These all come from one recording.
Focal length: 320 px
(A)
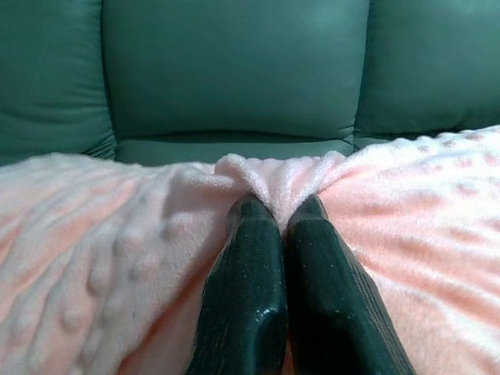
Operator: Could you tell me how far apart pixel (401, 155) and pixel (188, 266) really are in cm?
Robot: Roughly 11.0cm.
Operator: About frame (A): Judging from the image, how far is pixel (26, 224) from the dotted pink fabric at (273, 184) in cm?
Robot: Roughly 12.6cm.
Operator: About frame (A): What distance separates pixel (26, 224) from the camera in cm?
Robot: Roughly 15.0cm.
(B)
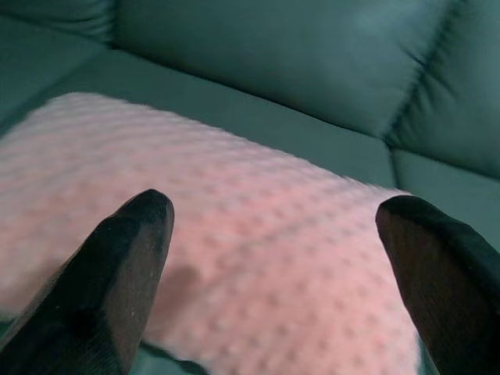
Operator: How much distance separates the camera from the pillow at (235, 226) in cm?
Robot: Roughly 22.7cm.
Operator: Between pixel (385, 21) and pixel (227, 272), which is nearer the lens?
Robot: Pixel (227, 272).
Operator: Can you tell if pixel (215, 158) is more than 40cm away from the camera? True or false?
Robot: False.
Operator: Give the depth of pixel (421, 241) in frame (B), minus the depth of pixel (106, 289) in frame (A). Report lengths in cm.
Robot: -3.2cm.
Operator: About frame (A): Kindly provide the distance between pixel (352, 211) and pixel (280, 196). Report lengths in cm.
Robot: Roughly 3.4cm.
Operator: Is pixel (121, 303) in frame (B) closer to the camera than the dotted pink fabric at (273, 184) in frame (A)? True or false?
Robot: True.
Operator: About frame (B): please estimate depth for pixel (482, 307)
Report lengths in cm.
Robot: Roughly 6.1cm.
